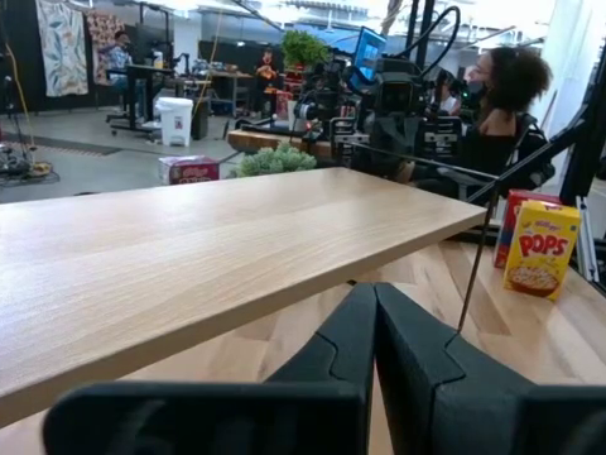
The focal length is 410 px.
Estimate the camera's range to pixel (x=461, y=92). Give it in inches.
67.4 in.
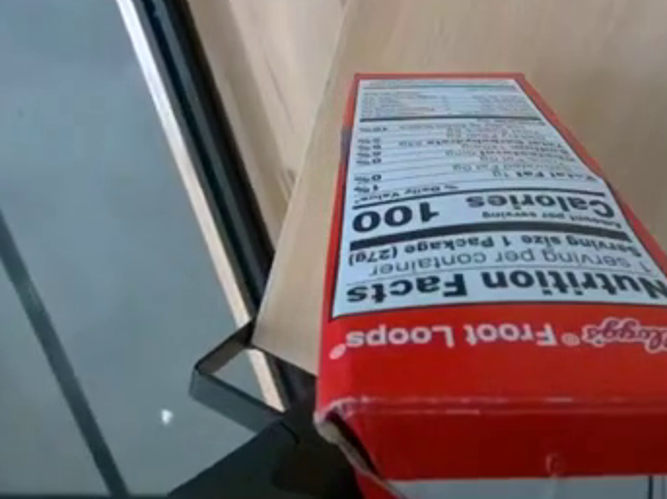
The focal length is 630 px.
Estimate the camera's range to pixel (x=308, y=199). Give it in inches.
7.8 in.
